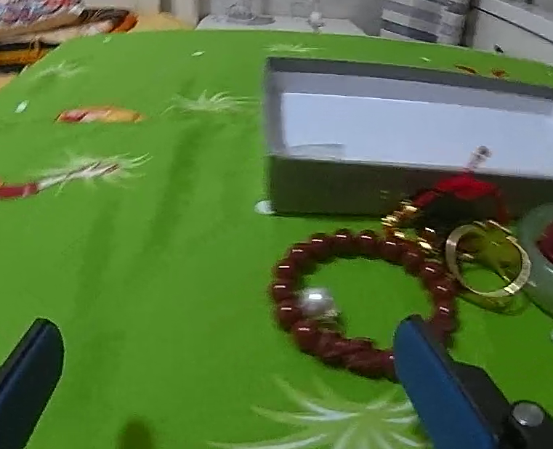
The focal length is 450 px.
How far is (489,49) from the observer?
920 mm

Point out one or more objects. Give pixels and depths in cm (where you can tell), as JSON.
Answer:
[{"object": "dark red bead bracelet", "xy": [288, 267]}, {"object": "gold ring", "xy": [485, 282]}, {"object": "red tassel", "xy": [466, 188], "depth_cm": 20.9}, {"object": "grey tray", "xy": [347, 188], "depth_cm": 22.0}]

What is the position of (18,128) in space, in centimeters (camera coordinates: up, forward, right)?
(7.4, 29.9, -19.8)

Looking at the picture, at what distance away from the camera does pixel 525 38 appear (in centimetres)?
76.5

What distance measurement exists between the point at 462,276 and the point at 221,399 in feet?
0.401

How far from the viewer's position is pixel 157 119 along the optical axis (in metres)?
0.314

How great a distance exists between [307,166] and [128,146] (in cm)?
13.3

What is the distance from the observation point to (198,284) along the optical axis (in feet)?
0.619

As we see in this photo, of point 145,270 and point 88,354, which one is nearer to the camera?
point 88,354

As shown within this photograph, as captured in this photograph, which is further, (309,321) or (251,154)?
(251,154)

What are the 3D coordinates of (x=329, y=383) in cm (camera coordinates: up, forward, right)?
(-5.7, 15.4, 2.0)

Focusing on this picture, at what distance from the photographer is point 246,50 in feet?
1.570

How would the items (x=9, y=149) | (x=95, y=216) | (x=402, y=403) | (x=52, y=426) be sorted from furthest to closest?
1. (x=9, y=149)
2. (x=95, y=216)
3. (x=402, y=403)
4. (x=52, y=426)

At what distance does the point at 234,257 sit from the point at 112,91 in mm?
238

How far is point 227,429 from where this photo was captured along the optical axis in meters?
0.137

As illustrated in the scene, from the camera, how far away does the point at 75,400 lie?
5.41 inches

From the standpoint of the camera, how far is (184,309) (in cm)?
17.7

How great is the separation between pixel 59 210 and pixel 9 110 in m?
0.176
